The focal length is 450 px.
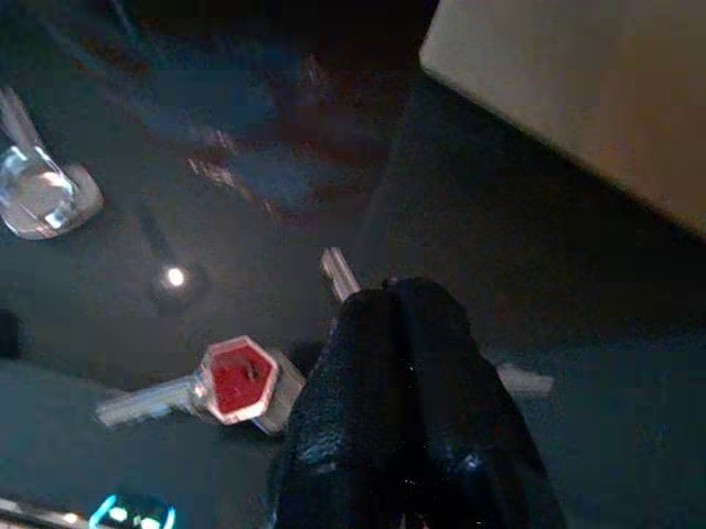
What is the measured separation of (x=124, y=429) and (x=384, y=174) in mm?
109

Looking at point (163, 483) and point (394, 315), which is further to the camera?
point (163, 483)

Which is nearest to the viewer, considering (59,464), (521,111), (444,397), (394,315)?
(444,397)

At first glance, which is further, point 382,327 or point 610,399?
point 610,399

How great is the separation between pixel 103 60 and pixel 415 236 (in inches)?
4.73

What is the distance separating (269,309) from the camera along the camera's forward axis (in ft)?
0.445

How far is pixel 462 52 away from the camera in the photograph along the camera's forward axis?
14.4 centimetres

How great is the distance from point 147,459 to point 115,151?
9.4cm

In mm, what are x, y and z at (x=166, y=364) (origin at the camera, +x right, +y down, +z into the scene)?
(-54, 31, 130)

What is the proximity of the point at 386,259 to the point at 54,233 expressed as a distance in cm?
10.1

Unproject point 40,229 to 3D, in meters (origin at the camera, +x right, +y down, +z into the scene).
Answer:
(-0.093, -0.008, 0.132)

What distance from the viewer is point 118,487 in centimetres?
12.1

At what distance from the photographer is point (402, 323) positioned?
0.079 m

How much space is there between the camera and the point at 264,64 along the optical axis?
157mm

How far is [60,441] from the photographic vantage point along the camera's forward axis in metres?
0.122

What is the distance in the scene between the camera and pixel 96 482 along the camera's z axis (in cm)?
12.1

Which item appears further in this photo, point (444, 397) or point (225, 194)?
point (225, 194)

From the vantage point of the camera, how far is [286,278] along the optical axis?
0.138m

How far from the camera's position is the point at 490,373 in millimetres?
67

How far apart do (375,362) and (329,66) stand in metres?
0.125

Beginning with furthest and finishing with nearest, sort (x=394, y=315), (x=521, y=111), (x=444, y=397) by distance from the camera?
(x=521, y=111) > (x=394, y=315) > (x=444, y=397)

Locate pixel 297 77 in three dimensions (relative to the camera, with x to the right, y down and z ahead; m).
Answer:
(-0.020, -0.063, 0.157)

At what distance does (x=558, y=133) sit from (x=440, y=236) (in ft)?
0.171
